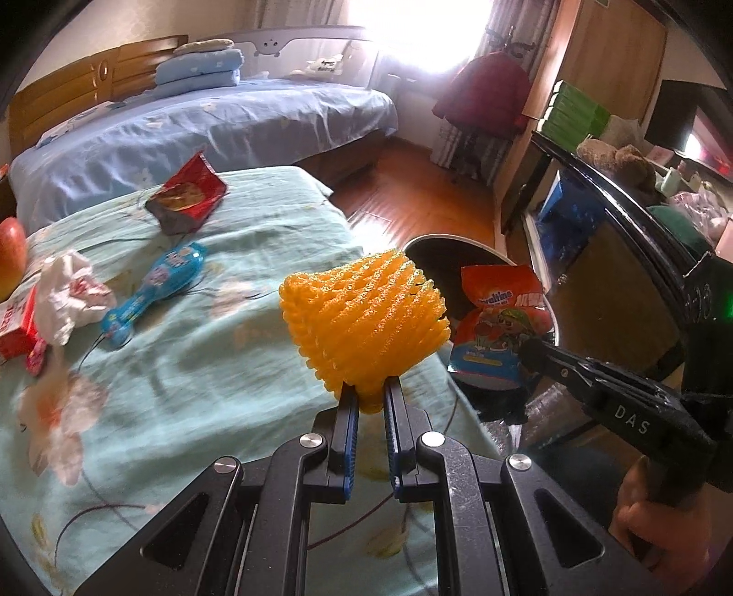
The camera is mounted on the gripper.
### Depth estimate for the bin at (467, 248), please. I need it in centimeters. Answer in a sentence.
In camera coordinates, the bin at (467, 248) has a depth of 35.0 cm.

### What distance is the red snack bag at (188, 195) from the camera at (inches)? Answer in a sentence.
Relative to the camera, the red snack bag at (188, 195) sits at a depth of 8.0 in.

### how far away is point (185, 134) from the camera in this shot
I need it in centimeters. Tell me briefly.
Point (185, 134) is at a depth of 38.3 cm.

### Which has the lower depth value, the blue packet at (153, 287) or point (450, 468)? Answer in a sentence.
For the blue packet at (153, 287) versus point (450, 468), closer to the camera is point (450, 468).

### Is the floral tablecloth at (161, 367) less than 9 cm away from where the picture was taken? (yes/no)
no

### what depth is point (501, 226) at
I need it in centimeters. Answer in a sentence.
In this image, the depth of point (501, 226) is roughly 117.0 cm.

